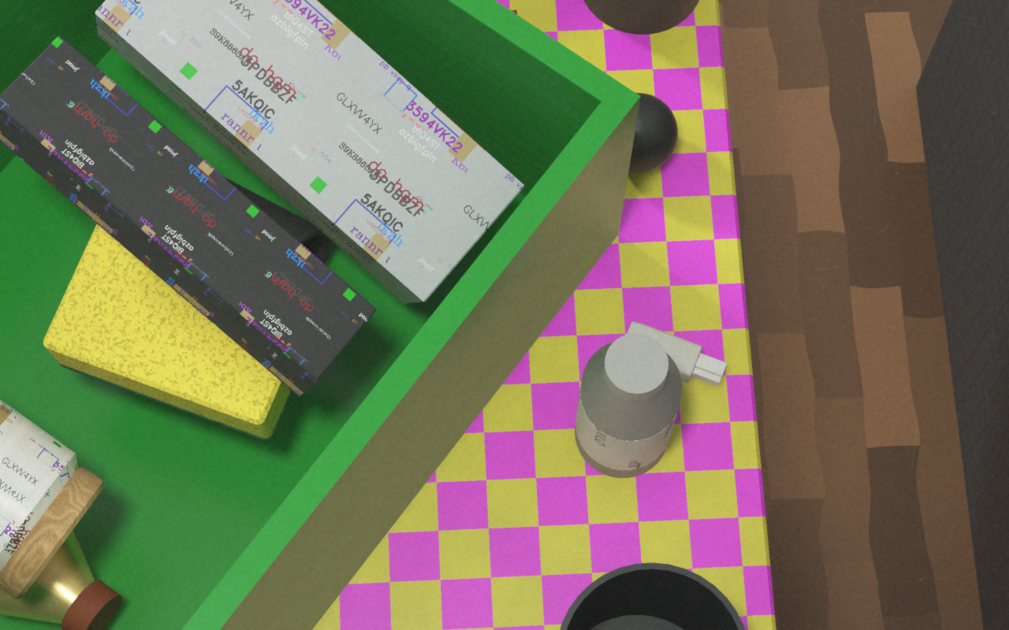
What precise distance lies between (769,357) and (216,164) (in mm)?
785

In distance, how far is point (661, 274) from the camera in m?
1.170

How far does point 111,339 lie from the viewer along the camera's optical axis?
3.418ft

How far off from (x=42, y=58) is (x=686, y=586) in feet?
1.252

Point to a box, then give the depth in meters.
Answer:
(180, 216), 0.996 meters

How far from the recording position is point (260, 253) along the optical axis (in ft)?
3.295

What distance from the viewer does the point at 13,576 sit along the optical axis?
100.1 cm

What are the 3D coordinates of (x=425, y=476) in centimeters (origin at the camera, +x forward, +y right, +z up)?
(111.7, -4.0, -8.2)

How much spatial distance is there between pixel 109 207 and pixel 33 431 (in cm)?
11.2

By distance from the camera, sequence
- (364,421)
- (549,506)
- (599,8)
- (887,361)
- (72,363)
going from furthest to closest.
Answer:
(887,361) > (599,8) > (549,506) > (72,363) > (364,421)

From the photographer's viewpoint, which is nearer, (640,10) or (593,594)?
(593,594)

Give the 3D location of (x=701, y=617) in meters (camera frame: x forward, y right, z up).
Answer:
(1.056, 0.095, -0.146)

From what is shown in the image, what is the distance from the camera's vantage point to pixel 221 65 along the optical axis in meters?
1.029

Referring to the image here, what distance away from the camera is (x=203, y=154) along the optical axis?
118.7 cm

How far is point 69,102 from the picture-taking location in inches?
39.06

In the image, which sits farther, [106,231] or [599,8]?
[599,8]

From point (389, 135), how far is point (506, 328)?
111 millimetres

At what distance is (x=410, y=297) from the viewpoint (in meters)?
1.070
